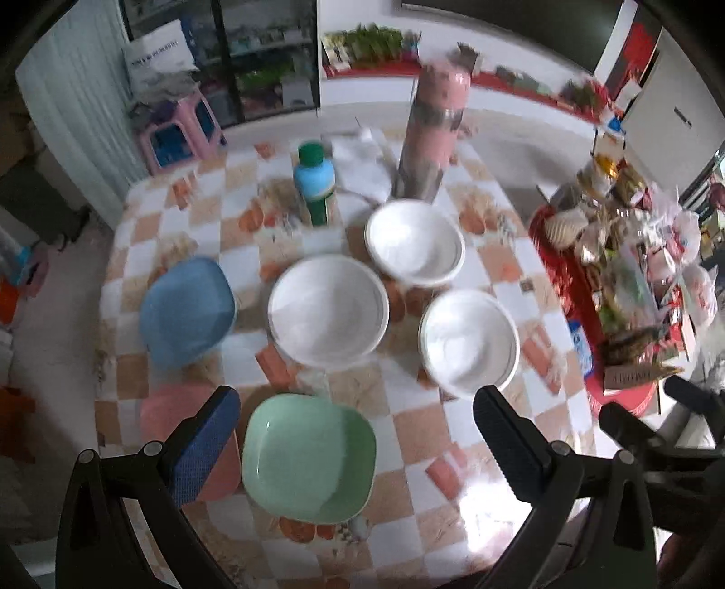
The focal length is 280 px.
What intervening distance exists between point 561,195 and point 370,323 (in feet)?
2.63

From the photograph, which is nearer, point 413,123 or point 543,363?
point 413,123

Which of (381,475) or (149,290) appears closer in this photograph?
(381,475)

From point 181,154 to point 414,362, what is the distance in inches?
68.86

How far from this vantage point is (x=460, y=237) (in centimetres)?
34.2

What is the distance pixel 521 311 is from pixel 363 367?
0.24m

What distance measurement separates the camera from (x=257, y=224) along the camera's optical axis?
390 millimetres

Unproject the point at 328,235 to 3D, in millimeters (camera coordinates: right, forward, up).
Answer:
(-39, 386, 105)

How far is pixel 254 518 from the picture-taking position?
0.24m

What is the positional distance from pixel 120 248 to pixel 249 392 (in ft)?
1.20

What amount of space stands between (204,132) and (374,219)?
1.25 m

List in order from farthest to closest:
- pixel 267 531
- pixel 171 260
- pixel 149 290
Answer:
1. pixel 171 260
2. pixel 149 290
3. pixel 267 531

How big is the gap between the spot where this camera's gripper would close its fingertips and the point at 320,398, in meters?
0.19

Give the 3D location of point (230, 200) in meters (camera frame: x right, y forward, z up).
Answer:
(-0.208, 0.407, 0.181)

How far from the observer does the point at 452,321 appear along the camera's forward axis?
0.34 meters

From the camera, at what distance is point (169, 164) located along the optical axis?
1016 mm

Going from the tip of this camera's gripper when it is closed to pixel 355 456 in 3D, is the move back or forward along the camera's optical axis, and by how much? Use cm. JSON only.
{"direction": "forward", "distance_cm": 14.8}

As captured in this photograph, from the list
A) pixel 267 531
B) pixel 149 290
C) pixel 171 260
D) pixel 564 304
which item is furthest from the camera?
pixel 564 304

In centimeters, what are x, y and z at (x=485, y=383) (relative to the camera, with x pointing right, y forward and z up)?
(15.5, 29.8, -8.9)

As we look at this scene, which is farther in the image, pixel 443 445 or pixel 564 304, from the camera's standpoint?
pixel 564 304

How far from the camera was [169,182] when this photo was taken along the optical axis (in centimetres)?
42.0

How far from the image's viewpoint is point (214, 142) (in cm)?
108.6

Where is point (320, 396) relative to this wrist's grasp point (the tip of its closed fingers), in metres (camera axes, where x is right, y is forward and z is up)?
(-0.041, 0.176, -0.065)

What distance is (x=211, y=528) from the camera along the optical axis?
0.23 m

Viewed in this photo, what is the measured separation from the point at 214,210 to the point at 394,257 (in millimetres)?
305

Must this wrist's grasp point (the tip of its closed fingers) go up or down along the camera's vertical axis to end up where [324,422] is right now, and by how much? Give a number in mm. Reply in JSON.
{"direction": "down", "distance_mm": 92}

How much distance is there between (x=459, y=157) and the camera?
18.22 inches
